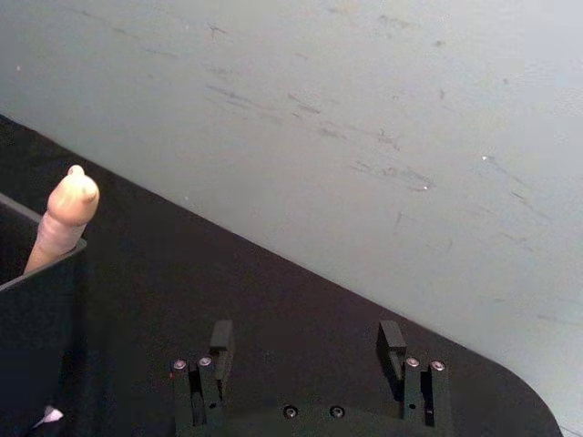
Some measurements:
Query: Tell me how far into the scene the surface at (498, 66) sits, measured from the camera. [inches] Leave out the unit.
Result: 12.8
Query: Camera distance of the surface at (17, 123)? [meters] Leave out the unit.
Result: 0.503
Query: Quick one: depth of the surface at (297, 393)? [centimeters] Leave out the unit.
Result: 29.5
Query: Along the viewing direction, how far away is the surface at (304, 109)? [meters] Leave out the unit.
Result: 0.390
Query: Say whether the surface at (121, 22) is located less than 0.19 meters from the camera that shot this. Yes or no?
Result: no
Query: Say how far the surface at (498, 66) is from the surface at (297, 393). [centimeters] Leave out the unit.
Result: 34.0
